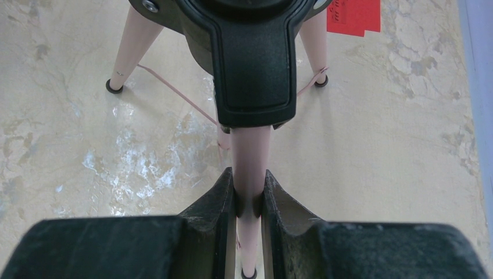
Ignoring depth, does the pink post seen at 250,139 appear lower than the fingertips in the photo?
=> no
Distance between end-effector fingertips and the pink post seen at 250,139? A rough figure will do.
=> roughly 7 centimeters
